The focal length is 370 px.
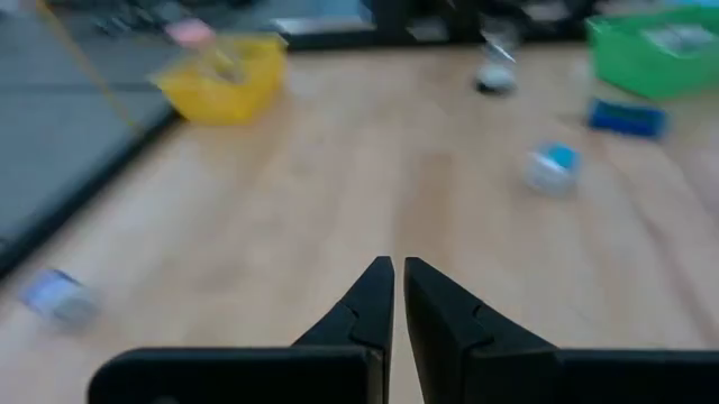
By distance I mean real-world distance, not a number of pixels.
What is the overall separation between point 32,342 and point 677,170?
51.5 cm

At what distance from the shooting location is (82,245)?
31.7 centimetres

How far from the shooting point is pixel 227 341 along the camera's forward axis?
9.22 inches

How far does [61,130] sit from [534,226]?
2999 mm

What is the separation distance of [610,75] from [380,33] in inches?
13.18

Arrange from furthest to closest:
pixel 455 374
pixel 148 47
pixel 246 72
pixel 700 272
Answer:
pixel 148 47, pixel 246 72, pixel 700 272, pixel 455 374

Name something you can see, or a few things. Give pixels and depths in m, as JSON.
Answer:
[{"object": "blue roll", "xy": [553, 165], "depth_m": 0.285}]

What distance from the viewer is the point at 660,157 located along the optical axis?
0.321 metres

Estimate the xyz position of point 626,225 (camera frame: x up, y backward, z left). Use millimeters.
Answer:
(-14, -269, -197)

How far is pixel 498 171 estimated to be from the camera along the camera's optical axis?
0.331 metres

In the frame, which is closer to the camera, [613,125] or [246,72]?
[613,125]

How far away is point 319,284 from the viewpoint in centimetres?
26.0

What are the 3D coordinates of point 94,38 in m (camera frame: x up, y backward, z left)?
(1.771, -3.808, 2.830)

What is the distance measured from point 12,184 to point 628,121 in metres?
2.644

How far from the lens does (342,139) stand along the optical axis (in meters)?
0.400

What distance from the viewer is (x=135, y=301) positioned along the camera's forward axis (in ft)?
0.873

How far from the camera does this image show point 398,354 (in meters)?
0.217

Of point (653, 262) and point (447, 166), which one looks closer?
point (653, 262)
